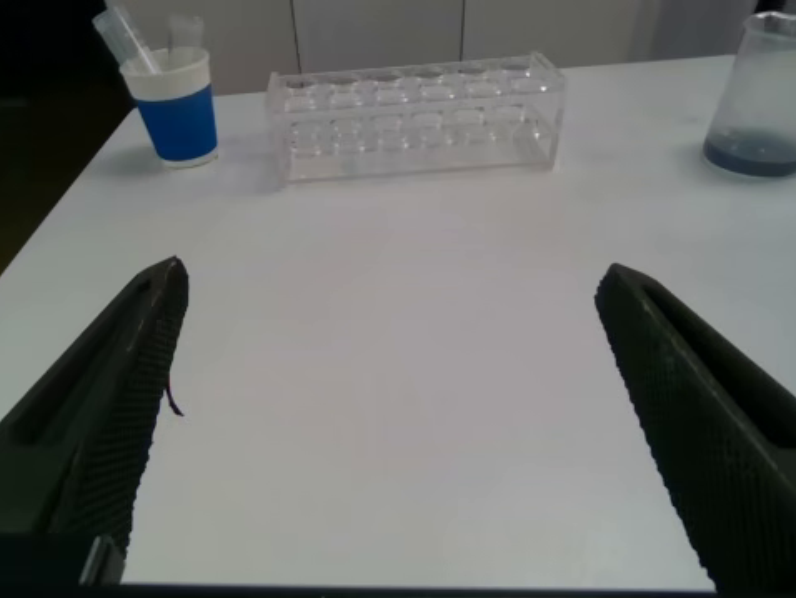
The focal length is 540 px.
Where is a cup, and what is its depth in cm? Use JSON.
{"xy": [172, 92], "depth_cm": 45.9}
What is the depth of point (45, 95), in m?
3.030
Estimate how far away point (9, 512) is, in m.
0.064
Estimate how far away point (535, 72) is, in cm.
43.7
